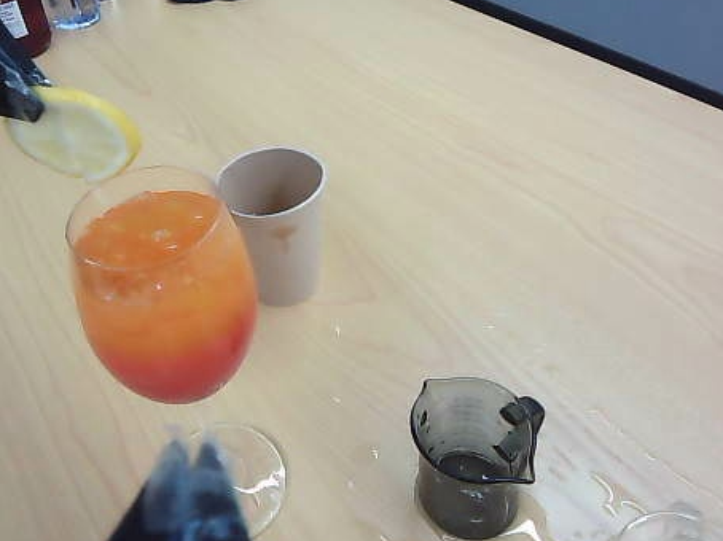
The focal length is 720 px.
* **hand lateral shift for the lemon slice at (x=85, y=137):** left by 6.3 cm
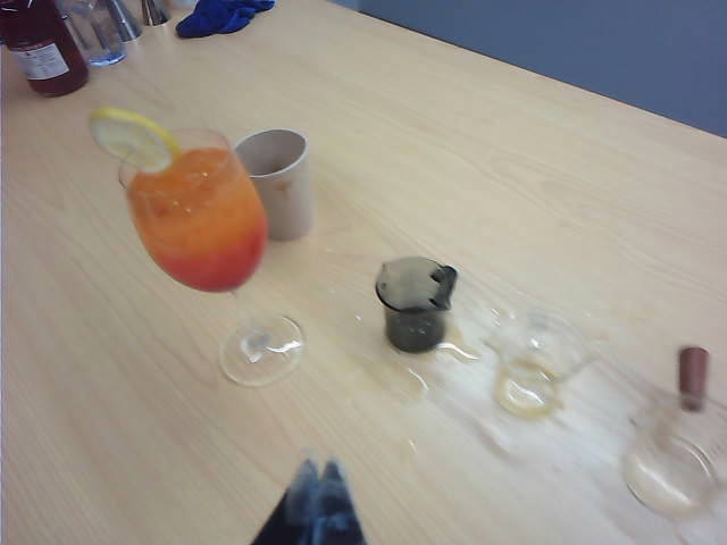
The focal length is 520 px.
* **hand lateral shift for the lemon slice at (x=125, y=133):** left by 13.6 cm
